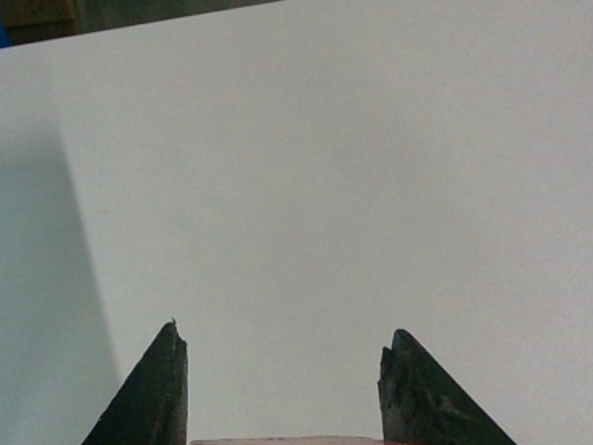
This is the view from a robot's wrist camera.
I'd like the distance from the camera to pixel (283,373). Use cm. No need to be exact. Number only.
32
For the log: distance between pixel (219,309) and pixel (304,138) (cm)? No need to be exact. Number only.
15
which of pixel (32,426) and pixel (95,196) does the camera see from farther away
pixel (95,196)
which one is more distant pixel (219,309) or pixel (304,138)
pixel (304,138)
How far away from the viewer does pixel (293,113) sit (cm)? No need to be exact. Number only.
46
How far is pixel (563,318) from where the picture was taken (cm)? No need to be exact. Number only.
36
